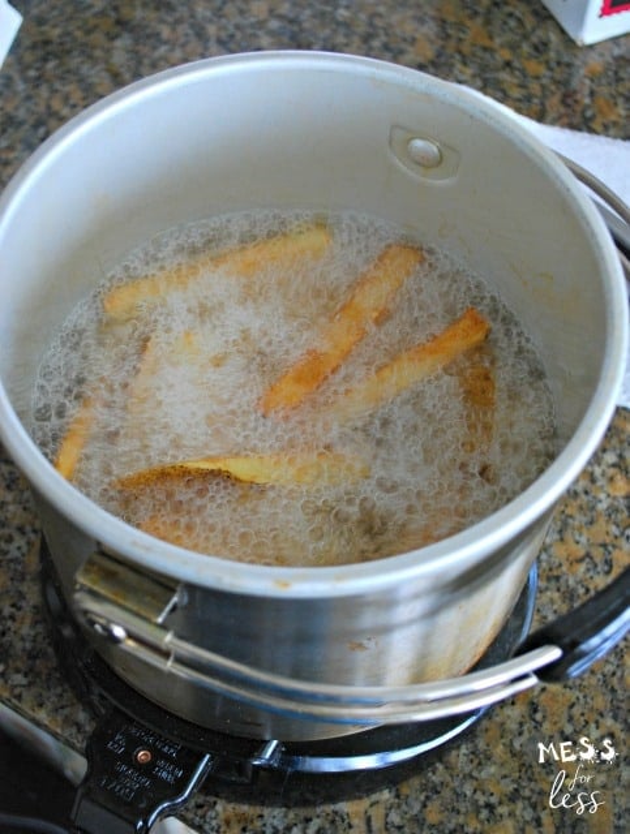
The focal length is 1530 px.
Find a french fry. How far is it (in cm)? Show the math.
Position in the image: (257, 471)
Endpoints: (116, 481), (364, 465)
Span in the image = sqrt((364 - 116)^2 + (481 - 465)^2) = 249 px
True span: about 8.5 cm
Depth = focal length * true span / span in the image = 1530 * 8.5 / 249 = 52.2 cm
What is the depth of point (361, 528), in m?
0.521
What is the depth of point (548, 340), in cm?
55.6
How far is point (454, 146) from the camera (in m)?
0.536
